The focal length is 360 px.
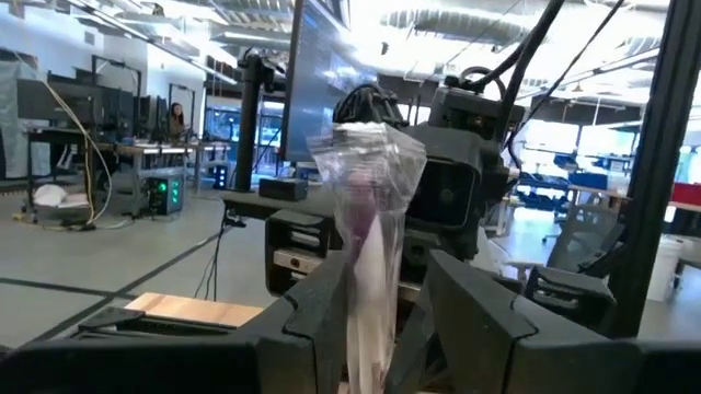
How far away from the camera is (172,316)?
570 mm

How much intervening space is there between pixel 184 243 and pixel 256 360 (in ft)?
12.81

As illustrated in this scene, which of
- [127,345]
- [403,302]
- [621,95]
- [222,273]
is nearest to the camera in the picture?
[127,345]

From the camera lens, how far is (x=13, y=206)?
13.356 feet

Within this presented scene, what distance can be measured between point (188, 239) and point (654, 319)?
4421mm

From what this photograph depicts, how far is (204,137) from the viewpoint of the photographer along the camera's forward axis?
5.18 meters

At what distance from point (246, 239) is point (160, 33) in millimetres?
3289

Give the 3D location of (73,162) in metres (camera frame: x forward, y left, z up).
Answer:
(3.967, 3.160, 0.429)

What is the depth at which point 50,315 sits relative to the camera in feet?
6.85

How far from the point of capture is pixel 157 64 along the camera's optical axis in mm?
5051

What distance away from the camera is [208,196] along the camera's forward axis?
5.31 m

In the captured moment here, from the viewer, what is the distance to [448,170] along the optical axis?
7.07 inches

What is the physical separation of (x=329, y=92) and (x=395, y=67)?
4.07 m

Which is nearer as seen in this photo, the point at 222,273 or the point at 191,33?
the point at 222,273

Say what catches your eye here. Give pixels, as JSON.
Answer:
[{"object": "clear-wrapped toothbrush", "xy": [367, 234]}]

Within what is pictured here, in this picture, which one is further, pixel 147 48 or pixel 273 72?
pixel 147 48

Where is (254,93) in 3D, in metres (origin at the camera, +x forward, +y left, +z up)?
(1.034, 0.288, 0.313)

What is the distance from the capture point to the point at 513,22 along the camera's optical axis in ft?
13.64
